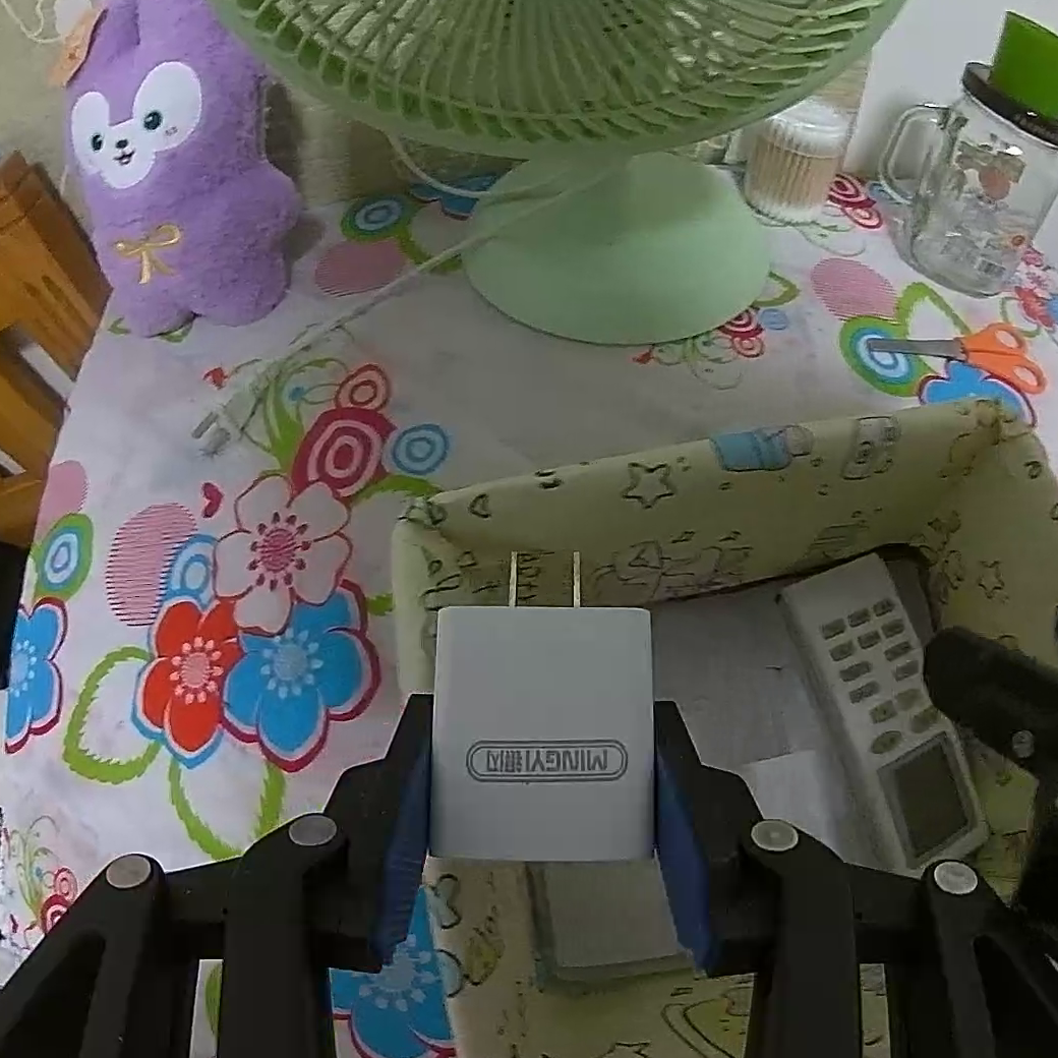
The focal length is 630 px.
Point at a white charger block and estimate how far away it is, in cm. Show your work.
Position in the image: (543, 698)
Opposite edges: (542, 606), (542, 861)
Apparent size = 861 - 606 = 255 px
True size ≈ 4.4 cm
Depth = focal length · true size / apparent size = 630 · 4.4 / 255 = 10.9 cm
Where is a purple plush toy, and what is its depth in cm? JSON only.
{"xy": [193, 212], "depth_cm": 25.2}
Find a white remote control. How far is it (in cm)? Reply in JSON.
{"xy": [848, 621], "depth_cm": 19.9}
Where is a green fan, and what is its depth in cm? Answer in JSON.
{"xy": [594, 46], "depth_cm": 12.8}
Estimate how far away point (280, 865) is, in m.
0.068
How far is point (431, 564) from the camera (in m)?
0.152
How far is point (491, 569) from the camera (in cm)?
17.5
